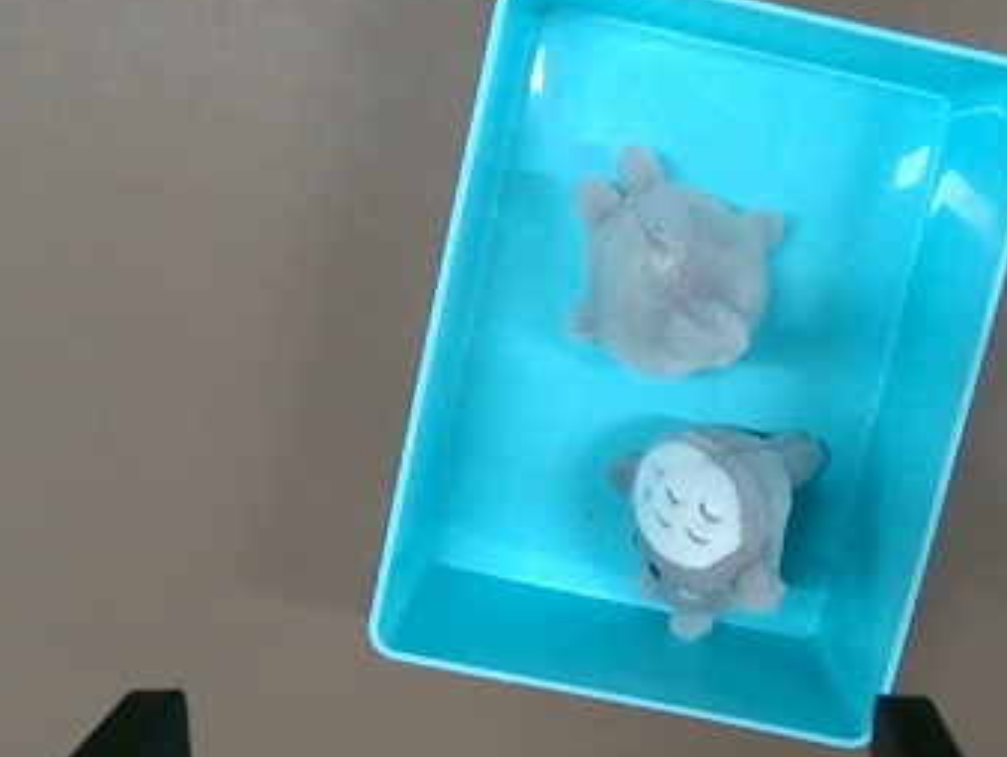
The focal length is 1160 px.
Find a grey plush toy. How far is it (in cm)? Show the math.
Position in the image: (707, 490)
Endpoints: (708, 427), (755, 609)
Span in pixels = sqrt((755 - 708)**2 + (609 - 427)**2) = 188 px
Real span ~ 9.1 cm
Distance = focal length * real span / span in pixels = 1160 * 9.1 / 188 = 56.1 cm
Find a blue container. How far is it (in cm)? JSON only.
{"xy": [886, 141], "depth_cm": 59.9}
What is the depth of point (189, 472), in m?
0.614
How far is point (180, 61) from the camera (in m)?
0.582
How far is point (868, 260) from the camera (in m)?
0.610
